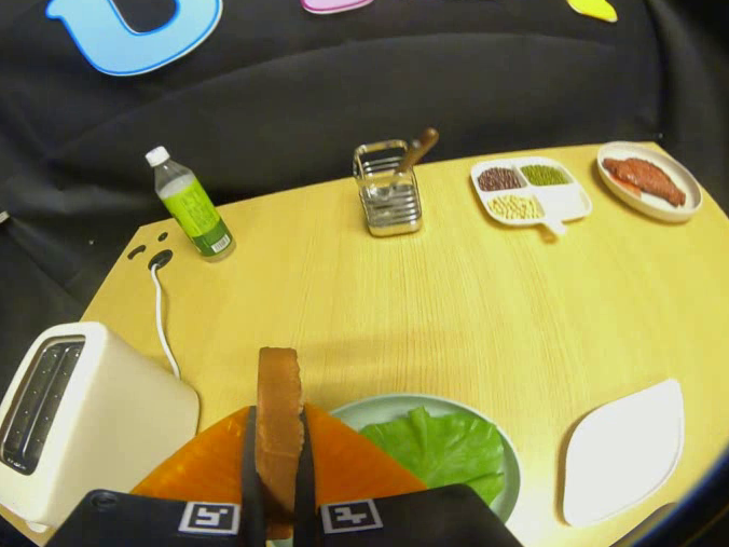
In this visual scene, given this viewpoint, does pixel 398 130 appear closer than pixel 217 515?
No

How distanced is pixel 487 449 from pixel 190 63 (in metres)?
0.723

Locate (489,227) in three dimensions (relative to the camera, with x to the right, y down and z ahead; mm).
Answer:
(172, -69, 458)

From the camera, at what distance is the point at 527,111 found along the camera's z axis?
560mm

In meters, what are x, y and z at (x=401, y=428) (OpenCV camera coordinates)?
(0.038, 0.147, 0.270)

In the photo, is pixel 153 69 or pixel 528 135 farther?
pixel 528 135

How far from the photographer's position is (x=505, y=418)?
273 millimetres

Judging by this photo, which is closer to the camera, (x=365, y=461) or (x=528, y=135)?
(x=365, y=461)

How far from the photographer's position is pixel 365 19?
42.8 cm

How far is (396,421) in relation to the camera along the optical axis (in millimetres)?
279

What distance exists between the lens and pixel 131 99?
47.8 centimetres

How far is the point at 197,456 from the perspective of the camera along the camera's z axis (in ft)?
0.292

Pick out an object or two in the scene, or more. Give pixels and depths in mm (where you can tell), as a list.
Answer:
- empty white tray [624, 453]
- bottle [191, 205]: 453 mm
- green plate [507, 478]: 220 mm
- toaster [80, 421]: 155 mm

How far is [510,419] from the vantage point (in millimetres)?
271

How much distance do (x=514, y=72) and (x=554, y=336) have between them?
0.515m

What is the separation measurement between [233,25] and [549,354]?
67.4 cm

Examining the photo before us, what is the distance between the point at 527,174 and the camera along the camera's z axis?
1.608ft

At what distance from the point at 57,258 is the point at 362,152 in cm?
83.2
